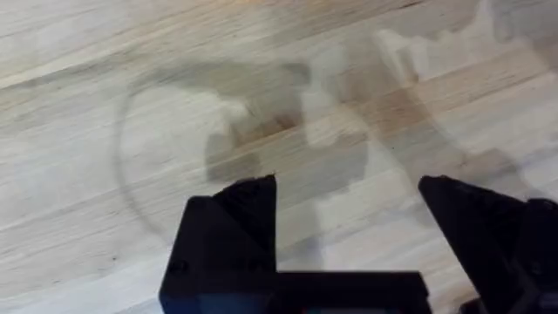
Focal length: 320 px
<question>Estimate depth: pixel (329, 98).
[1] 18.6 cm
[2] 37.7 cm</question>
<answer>[2]</answer>
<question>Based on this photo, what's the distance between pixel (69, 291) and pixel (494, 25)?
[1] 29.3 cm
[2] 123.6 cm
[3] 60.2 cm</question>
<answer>[3]</answer>
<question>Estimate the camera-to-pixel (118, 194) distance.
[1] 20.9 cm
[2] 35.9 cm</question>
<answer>[2]</answer>
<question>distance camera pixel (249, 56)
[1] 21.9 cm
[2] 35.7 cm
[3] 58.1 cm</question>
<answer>[2]</answer>
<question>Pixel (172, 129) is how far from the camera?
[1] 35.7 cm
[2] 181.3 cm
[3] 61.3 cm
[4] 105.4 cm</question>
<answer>[1]</answer>
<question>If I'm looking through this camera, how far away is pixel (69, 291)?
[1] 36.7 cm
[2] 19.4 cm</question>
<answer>[1]</answer>
